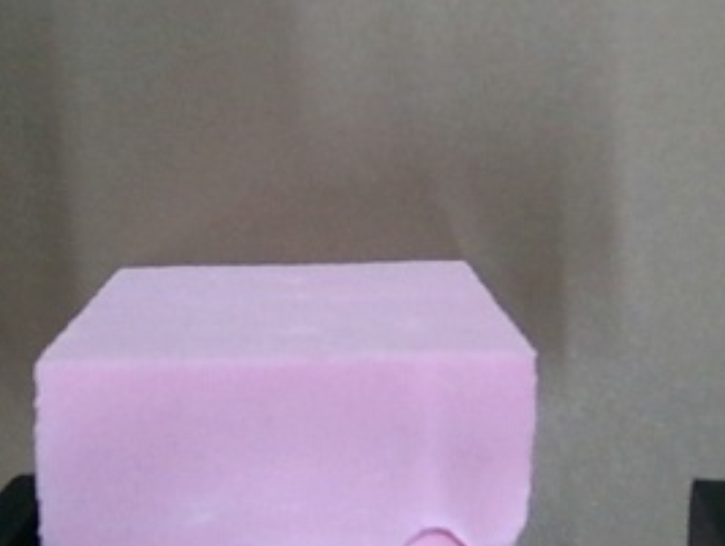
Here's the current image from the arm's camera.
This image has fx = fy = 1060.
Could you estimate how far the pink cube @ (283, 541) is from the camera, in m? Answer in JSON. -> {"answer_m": 0.125}
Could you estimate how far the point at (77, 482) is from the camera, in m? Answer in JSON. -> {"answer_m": 0.122}
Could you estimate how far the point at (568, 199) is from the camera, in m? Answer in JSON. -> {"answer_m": 0.190}
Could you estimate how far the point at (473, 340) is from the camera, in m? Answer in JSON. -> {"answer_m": 0.129}
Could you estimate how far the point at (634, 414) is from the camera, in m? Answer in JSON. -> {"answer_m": 0.198}
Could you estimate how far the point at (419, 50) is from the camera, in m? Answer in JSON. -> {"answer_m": 0.183}
